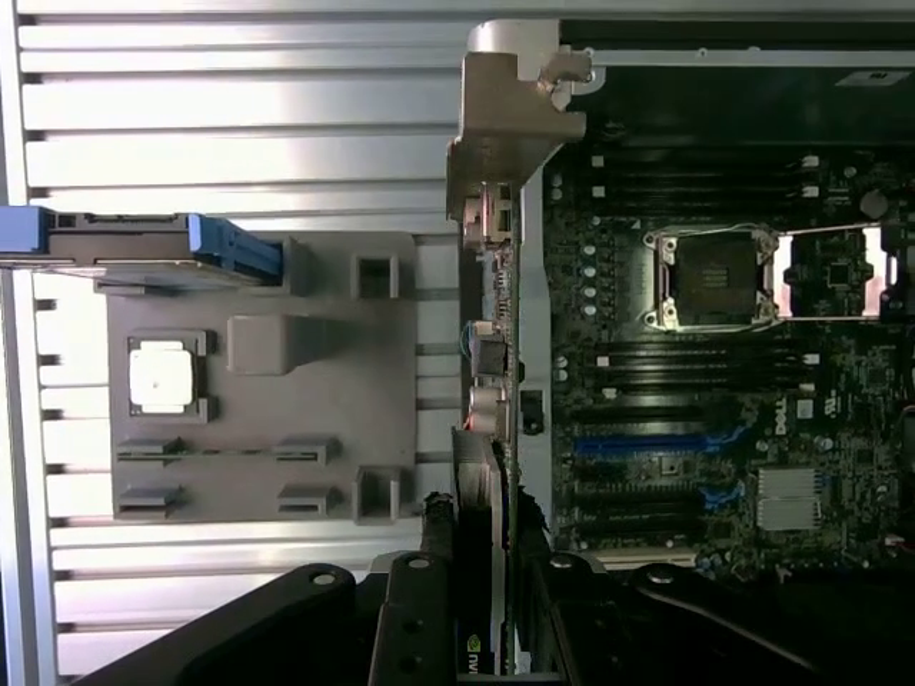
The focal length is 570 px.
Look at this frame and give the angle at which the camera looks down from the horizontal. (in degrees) around 88 degrees
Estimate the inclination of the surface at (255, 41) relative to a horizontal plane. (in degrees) around 0 degrees
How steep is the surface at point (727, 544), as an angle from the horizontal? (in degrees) around 4 degrees
